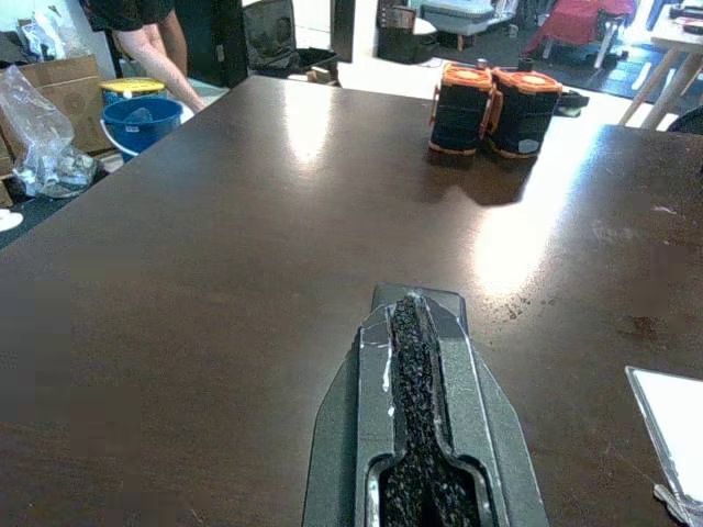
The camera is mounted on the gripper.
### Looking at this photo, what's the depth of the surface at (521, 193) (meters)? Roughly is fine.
Around 0.48 meters.

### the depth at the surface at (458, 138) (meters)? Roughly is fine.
Around 0.54 meters.

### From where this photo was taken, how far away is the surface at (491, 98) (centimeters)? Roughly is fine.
Around 52 centimeters.

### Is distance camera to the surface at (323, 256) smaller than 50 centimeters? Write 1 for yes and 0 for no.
1

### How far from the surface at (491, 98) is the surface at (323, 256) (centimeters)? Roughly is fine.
Around 30 centimeters.

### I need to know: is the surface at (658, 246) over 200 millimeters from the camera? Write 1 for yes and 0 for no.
1

